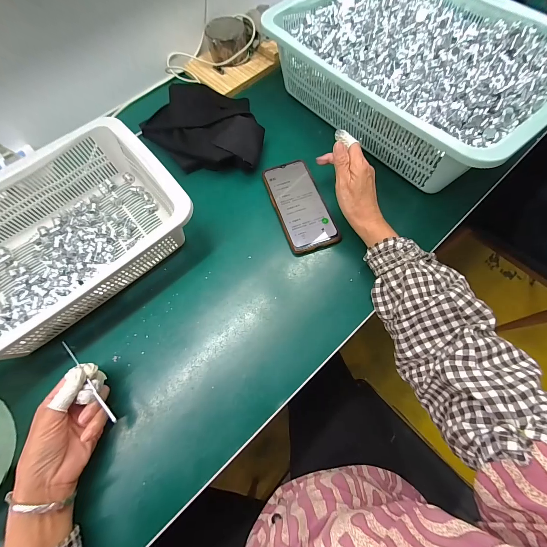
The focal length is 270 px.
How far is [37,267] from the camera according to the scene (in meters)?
0.40

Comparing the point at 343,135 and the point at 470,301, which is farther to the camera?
the point at 343,135

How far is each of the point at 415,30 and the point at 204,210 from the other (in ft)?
1.48

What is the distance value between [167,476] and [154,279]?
0.807 feet

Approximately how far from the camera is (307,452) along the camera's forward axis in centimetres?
52.7

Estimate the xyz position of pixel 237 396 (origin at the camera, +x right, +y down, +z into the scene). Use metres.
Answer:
(-0.044, 0.153, 0.334)

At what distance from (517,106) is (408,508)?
1.637 ft

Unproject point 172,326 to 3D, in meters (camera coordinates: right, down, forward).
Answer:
(-0.140, 0.073, 0.370)

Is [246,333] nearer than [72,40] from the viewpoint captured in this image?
Yes

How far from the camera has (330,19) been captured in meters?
0.45

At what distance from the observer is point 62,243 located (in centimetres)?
41.6

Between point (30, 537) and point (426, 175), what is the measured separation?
61.4 cm

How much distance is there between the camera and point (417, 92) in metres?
0.38

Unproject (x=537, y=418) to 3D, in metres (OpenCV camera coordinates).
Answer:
(0.229, 0.126, 0.233)

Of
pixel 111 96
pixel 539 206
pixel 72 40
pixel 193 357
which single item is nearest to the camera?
pixel 193 357

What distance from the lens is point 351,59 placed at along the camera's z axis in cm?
41.6

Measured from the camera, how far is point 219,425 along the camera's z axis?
1.061 ft

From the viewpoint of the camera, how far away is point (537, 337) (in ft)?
4.19

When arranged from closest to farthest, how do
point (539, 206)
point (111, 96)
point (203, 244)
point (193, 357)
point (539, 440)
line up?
point (539, 440)
point (193, 357)
point (203, 244)
point (111, 96)
point (539, 206)

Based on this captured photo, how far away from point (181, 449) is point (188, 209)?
28.9cm

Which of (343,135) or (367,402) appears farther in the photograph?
(367,402)

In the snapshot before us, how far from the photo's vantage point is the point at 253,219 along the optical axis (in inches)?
16.66

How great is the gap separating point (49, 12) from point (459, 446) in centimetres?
89.1
